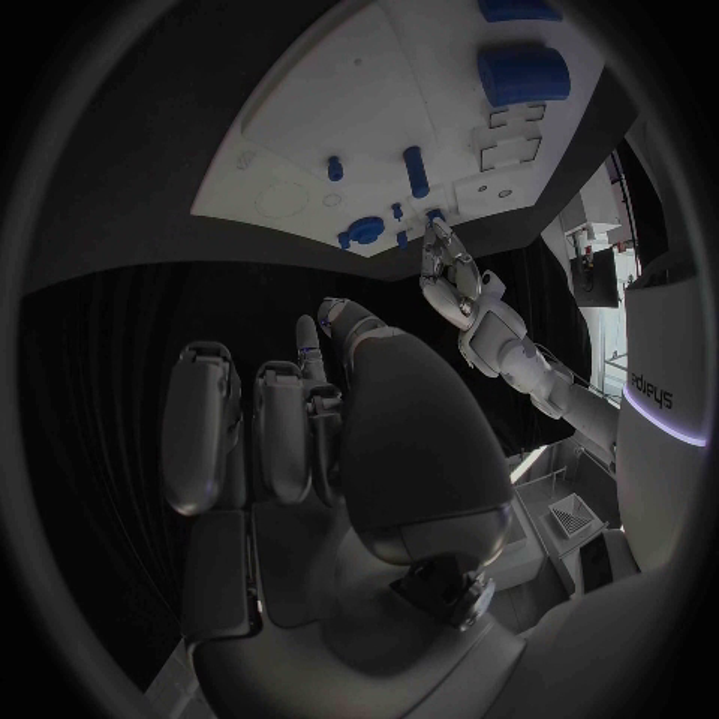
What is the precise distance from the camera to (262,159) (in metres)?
0.13

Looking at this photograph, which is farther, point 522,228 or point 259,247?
point 522,228

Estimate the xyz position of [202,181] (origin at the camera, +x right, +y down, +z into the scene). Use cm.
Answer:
(-13.9, -12.9, 12.4)

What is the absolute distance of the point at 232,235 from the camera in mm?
226

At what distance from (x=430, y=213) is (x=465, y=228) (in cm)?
16.7

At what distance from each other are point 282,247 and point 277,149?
0.21 m

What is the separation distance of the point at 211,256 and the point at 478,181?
397 mm

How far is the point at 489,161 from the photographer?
140 millimetres

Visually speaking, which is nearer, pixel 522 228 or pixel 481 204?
pixel 481 204

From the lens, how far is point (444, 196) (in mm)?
241

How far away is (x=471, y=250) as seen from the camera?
55.1cm

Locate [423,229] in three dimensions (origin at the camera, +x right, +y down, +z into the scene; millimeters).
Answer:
(136, -206, 359)

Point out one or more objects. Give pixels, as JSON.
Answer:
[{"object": "board", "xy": [300, 126]}]

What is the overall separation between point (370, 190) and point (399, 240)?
6.22 inches

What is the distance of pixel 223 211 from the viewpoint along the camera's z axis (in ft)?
0.57

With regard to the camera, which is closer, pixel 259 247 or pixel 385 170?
pixel 385 170

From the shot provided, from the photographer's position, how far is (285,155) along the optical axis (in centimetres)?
12.1

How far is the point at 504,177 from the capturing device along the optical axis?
181 mm
